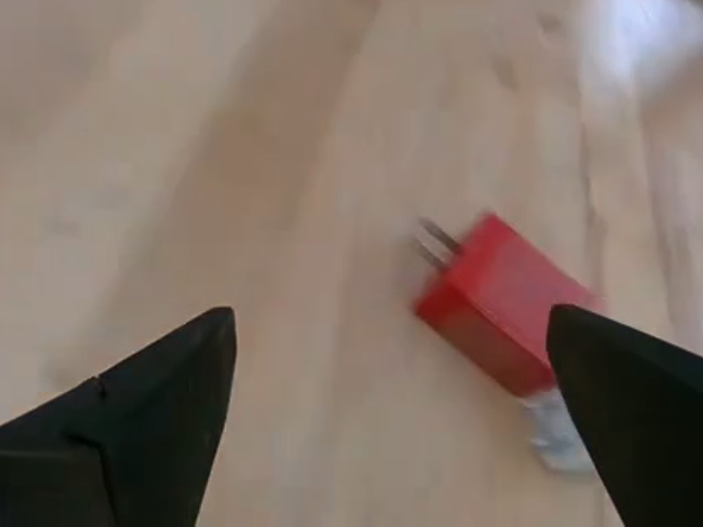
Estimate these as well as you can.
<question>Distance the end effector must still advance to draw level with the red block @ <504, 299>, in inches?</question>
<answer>Approximately 3.2 in.</answer>
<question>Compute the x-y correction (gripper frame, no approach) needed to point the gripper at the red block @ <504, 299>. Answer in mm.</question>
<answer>Shift 50 mm to the right and 37 mm down.</answer>
